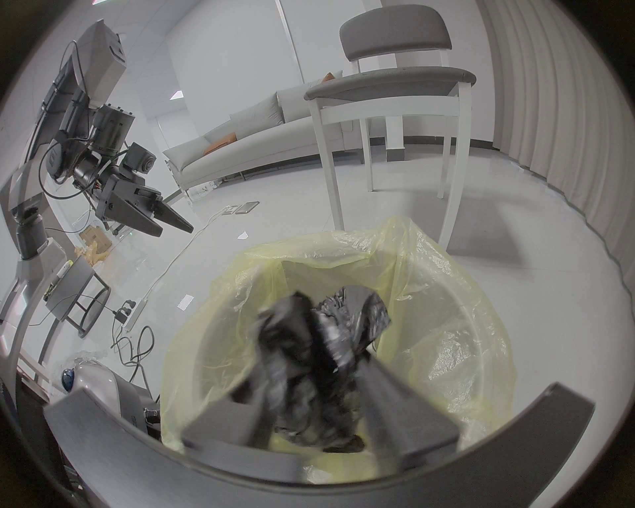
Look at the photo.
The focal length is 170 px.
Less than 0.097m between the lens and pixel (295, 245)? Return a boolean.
False
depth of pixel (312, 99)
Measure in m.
~0.316m
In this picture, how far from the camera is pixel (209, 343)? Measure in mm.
~124mm
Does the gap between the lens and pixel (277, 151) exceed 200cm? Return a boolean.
False
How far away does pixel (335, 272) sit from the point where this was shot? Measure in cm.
~17.4cm
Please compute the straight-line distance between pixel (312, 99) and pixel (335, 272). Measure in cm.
~41.1cm
